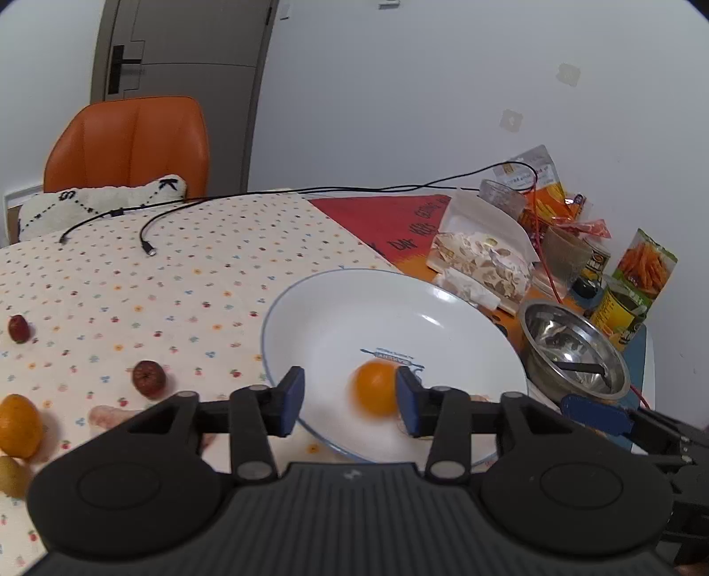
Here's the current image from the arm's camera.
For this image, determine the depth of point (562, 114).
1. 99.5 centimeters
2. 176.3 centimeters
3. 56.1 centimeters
3.
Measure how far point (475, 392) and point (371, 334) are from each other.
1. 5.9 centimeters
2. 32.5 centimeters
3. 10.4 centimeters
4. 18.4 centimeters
3.
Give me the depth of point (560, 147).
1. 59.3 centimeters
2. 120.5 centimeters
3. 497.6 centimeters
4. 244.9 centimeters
1.
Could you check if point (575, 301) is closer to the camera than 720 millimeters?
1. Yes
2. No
1.
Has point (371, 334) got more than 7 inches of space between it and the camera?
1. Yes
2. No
1.
